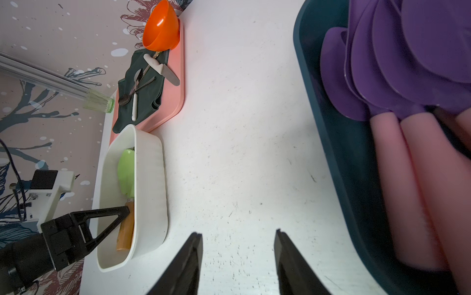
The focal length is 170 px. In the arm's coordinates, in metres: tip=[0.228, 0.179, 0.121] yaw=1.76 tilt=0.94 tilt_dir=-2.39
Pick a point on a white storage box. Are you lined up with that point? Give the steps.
White storage box: pixel (151, 220)
Spot straight below the gripper: (296, 220)
Gap right in the image ~ -0.230 m
Gap up in the image ~ -0.013 m
Image right, in the arm's axes = (cos(yaw), sin(yaw)) = (cos(1.76), sin(1.76)) = (-0.188, 0.982)
Image up, in the arm's axes = (-sin(yaw), cos(yaw)) = (-0.982, -0.188)
Move = gap right * image right + gap up * image up = -0.230 * (-0.188, 0.982) + (-0.013) * (-0.982, -0.188) = (0.056, -0.223) m
Target = tip + move = (0.228, 0.179) + (0.056, -0.223) = (0.284, -0.044) m
Distance to move = sqrt(0.056**2 + (-0.223)**2) = 0.230 m
Lined up (within 0.02 m)? 0.230 >= 0.02, so no
